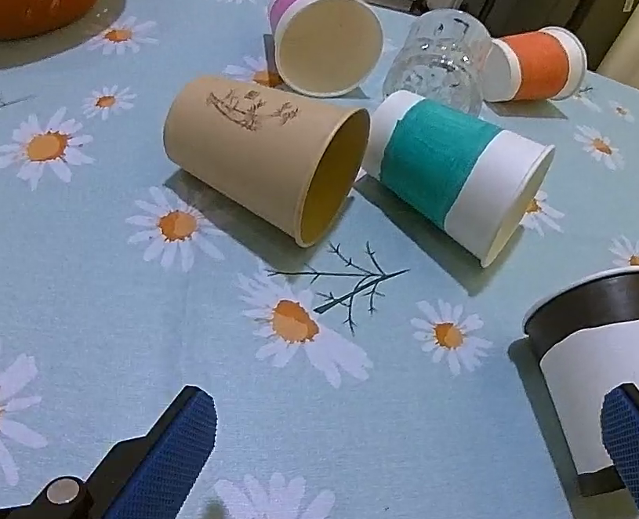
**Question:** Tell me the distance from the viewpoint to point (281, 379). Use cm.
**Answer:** 19.8

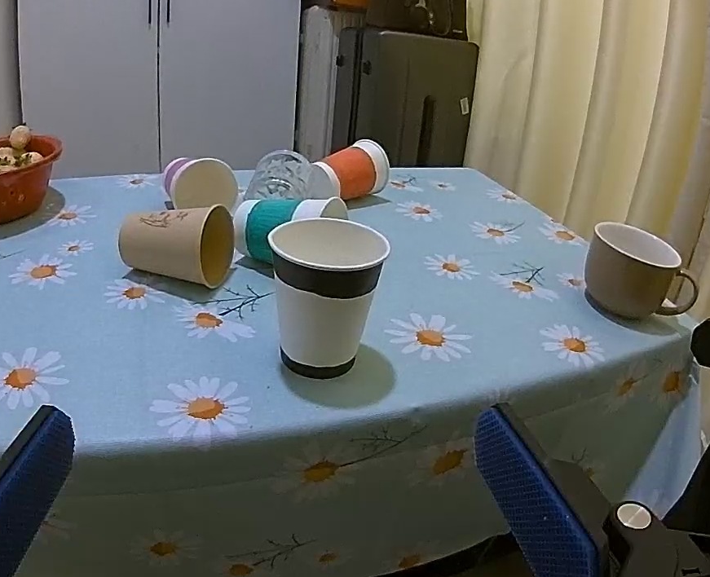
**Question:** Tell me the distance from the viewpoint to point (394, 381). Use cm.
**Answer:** 34.7

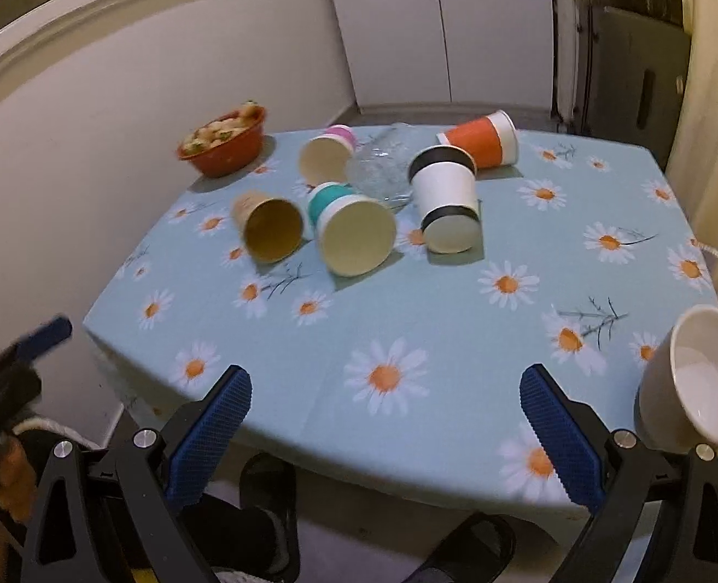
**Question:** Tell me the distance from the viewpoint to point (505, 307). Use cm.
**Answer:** 26.4

